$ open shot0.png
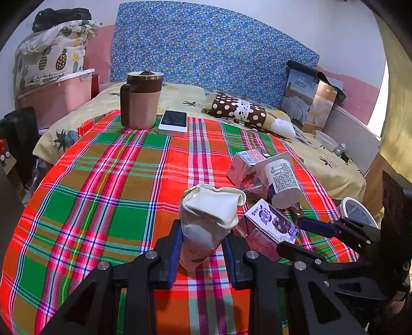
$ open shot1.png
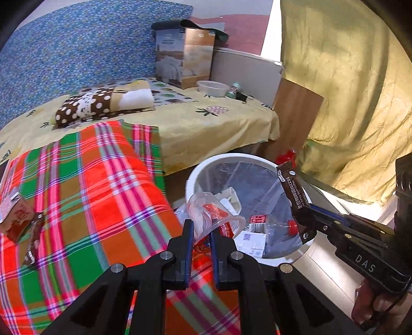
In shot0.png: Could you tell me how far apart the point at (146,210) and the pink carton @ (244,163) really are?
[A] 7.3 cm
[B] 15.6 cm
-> [B]
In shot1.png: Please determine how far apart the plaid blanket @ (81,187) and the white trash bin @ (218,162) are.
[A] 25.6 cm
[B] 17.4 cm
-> [A]
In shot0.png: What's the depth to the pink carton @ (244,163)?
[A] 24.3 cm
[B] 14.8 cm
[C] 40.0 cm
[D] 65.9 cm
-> [A]
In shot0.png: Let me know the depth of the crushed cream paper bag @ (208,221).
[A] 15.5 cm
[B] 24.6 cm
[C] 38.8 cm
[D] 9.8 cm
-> [D]
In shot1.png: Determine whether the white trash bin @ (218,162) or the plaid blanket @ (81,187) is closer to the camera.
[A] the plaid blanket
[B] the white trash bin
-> [A]
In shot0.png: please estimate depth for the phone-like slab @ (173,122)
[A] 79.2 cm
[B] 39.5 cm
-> [B]
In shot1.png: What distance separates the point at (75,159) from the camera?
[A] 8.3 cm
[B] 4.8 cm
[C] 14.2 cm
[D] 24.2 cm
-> [D]
